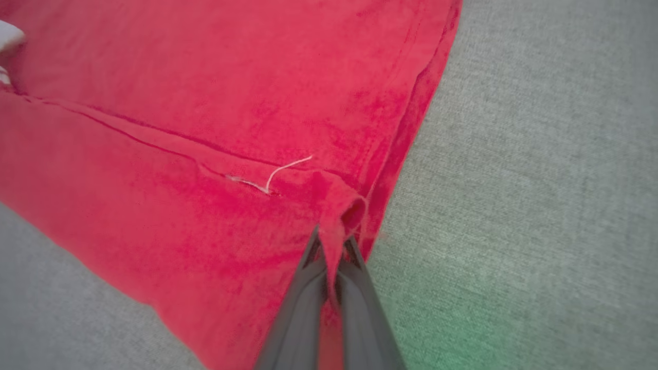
The point at (x=261, y=215) — depth?
11.4 cm
Give me the range from the camera to the point at (x=94, y=350).
12.1 cm
For the point at (x=598, y=153) and the point at (x=487, y=48), whose distance to the camera is larger?
the point at (x=487, y=48)
What is the distance between the point at (x=507, y=321) and the point at (x=392, y=205), measured point to point?
6.2 cm
Is the point at (x=507, y=321) at a shallower depth than the point at (x=162, y=333)?
yep
What depth does the camera see the point at (x=392, y=205) at?
11.3 cm
